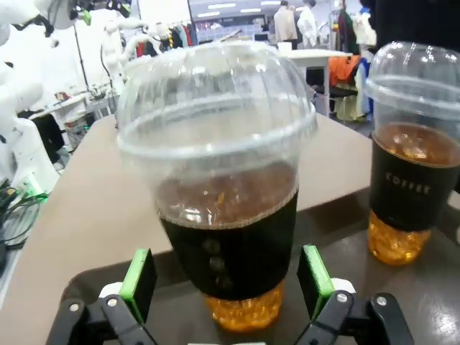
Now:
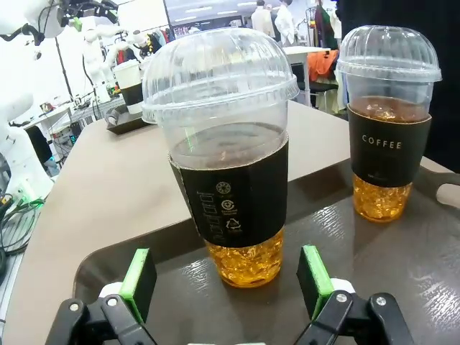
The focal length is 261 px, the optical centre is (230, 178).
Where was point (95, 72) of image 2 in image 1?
[113, 64]
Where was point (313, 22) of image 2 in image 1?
[335, 26]
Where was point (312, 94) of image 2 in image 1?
[331, 99]
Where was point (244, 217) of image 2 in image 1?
[238, 275]
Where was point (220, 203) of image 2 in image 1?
[208, 260]
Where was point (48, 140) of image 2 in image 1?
[61, 129]
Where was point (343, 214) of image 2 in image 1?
[356, 248]
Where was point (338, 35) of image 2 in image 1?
[361, 41]
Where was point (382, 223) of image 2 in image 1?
[396, 265]
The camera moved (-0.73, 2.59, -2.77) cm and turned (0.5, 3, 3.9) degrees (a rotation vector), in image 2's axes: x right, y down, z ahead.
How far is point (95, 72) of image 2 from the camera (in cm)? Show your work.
Same point in image 1: (113, 64)
Lens distortion: too large to triangulate
Depth by eye ≈ 210.0 cm
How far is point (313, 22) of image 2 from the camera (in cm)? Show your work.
Same point in image 1: (335, 26)
Lens distortion: too large to triangulate
Depth by eye ≈ 439.2 cm
